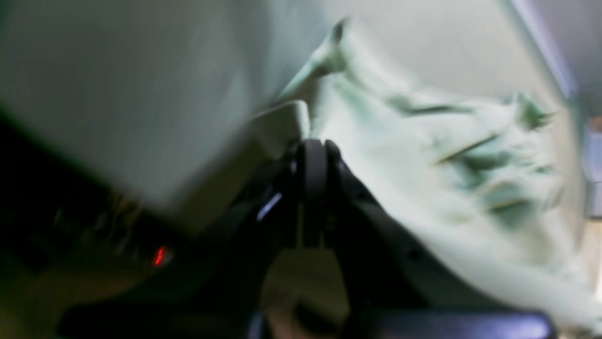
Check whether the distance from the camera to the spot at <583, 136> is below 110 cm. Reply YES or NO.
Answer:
YES
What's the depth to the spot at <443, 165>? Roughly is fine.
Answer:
The depth is 29 cm.
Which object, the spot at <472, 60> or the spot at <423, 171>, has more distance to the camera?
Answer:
The spot at <472, 60> is the farther one.
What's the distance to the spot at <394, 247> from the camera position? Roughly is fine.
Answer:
Looks like 6 cm.
